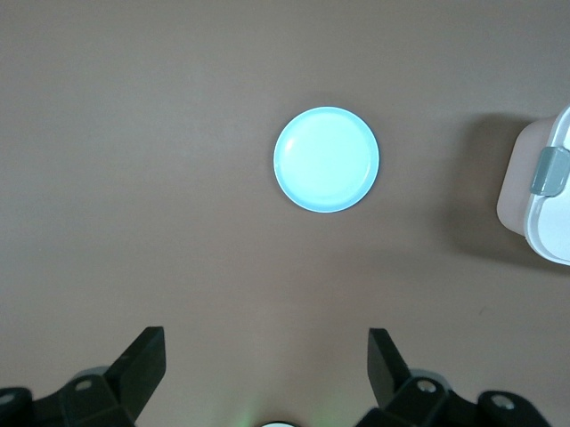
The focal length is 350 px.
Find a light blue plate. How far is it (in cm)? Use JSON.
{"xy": [327, 155], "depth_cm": 62.1}
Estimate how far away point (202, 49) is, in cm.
61.4
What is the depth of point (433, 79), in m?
0.592
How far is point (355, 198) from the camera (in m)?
0.621
